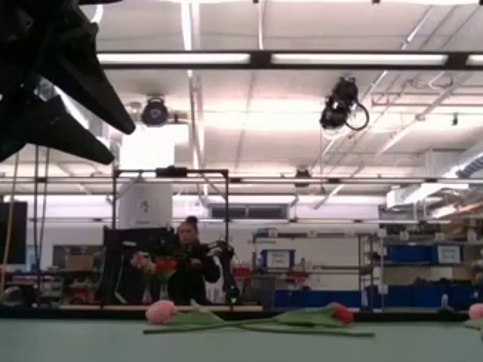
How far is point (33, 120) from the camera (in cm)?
36.1
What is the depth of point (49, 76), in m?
0.324
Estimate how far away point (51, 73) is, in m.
0.323
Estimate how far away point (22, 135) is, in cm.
36.1
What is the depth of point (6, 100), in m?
0.359
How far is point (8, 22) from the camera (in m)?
0.328
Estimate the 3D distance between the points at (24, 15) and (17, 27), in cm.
1.5
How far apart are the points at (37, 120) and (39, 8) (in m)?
0.088
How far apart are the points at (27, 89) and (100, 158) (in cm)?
7.3
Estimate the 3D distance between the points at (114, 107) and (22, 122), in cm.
6.9
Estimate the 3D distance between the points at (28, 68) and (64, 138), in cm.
5.4
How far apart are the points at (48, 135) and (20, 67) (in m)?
0.050
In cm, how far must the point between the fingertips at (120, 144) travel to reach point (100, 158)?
1.9
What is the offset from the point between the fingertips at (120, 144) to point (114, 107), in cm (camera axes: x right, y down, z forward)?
-0.1, -2.2, -2.1
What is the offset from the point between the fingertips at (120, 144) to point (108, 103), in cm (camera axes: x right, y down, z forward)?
-0.4, -2.4, -2.5
